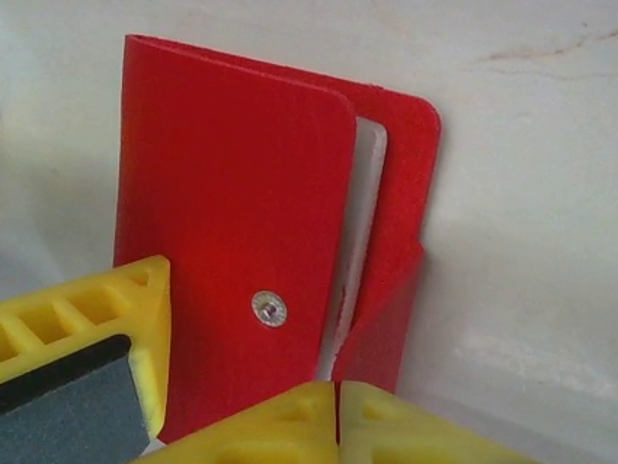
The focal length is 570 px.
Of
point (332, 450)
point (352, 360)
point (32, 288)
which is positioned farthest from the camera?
point (32, 288)

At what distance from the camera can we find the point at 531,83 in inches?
4.16

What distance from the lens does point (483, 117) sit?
0.112 metres

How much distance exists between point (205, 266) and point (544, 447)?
86 millimetres

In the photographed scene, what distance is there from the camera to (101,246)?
181mm

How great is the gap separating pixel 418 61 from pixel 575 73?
3.1 centimetres

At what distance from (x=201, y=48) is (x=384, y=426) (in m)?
0.104

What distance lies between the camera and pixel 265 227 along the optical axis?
0.414 ft

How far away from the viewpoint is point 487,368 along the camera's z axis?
124 millimetres

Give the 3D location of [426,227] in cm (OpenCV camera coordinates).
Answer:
(2.6, -0.1, 12.4)

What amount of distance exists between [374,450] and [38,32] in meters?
0.161

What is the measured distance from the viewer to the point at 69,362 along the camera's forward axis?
10.6 centimetres

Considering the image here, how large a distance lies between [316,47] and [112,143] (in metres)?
0.073

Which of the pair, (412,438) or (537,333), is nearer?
(412,438)

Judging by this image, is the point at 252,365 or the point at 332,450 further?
the point at 252,365

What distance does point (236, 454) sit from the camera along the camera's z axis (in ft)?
0.243

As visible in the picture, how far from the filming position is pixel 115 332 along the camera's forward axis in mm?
117

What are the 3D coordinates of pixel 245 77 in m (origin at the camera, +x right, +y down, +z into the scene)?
(-0.013, -0.032, 0.119)

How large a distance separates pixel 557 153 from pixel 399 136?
0.031 meters

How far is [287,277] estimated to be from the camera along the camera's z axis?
127 millimetres

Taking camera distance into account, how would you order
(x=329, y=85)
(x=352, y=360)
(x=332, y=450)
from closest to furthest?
(x=332, y=450) → (x=352, y=360) → (x=329, y=85)

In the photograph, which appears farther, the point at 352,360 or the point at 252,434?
the point at 352,360

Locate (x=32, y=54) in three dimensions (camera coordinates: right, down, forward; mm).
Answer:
(-85, -55, 176)
